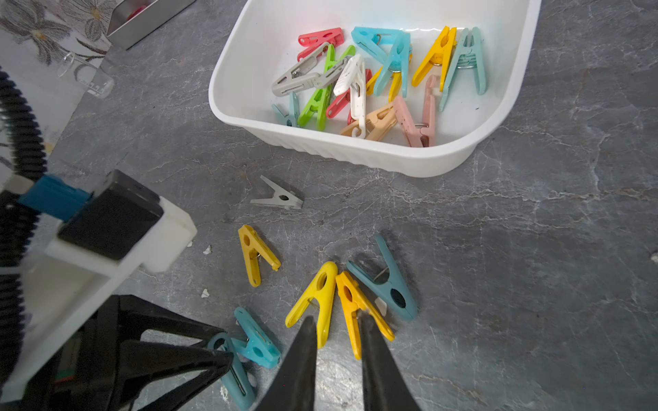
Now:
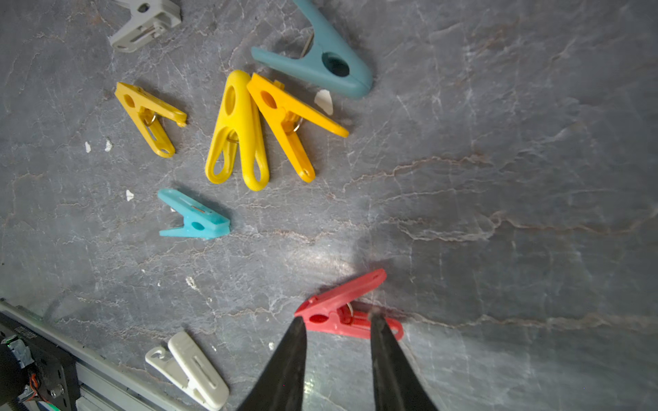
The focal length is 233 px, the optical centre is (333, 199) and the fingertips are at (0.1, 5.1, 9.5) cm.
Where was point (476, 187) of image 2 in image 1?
out of view
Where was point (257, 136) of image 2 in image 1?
[330, 308]
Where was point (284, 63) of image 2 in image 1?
[366, 280]
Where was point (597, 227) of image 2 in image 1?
out of view
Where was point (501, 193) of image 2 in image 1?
out of view
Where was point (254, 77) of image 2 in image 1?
[341, 274]
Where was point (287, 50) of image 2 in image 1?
[365, 261]
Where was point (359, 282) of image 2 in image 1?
out of view
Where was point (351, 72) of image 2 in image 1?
[406, 306]
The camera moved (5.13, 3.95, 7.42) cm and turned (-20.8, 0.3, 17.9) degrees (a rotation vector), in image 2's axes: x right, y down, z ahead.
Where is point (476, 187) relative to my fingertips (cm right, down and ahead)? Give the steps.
Same point in image 1: out of view, so can't triangulate
Estimated depth ≈ 9.8 cm
Right of the camera = (x − centre x) × depth ÷ focal length = (476 − 333) × 9.8 ÷ 233 = 6.0 cm
Down from the camera = (y − centre y) × depth ÷ focal length = (187 − 199) × 9.8 ÷ 233 = -0.5 cm
From the fingertips = (right, down, depth) − fingertips = (6.0, -0.5, 9.8) − (0.1, 5.1, 9.5) = (5.9, -5.6, 0.3) cm
Between the fingers? no
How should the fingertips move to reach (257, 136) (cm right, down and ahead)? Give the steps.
Same point in image 1: (330, 308)
Lens distortion: small
Without the rotation = (330, 308) rotated by (20.8, -0.3, -17.9) degrees = (347, 214)
Shift in x = 347 − 257 = 90 px
Pixels from centre = 347 − 333 = 14 px
Depth = (focal length × move right − pixels from centre × move ahead) ÷ shift = (233 × 5.13 − 14 × 7.42) ÷ 90 = (1195.29 − 103.88) ÷ 90 = 1091.41 ÷ 90 = 12.1 cm
Right of the camera ≈ -4.0 cm
Down from the camera ≈ -3.1 cm
From the fingertips = (right, down, depth) − fingertips = (-4.0, -3.1, 12.1) − (0.1, 5.1, 9.5) = (-4.1, -8.2, 2.6) cm
Between the fingers? no
